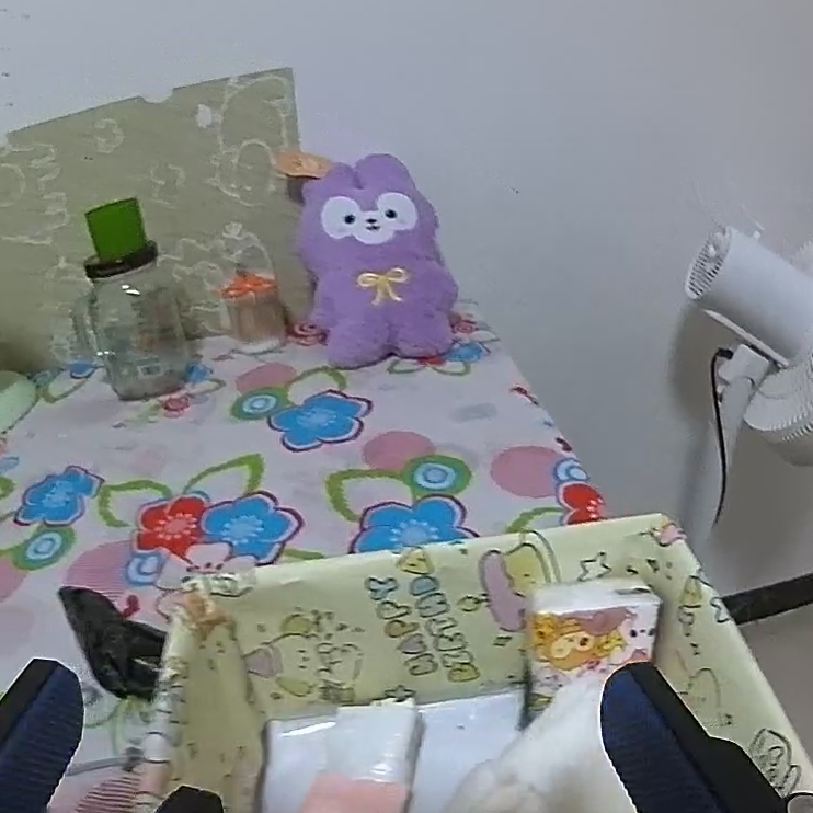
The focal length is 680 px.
1. Let's figure out how wide the purple plush is. [inches] Leave out the unit.
4.8
2. which is nearer, the purple plush or the small colourful tissue pack at (x=585, y=628)
small colourful tissue pack
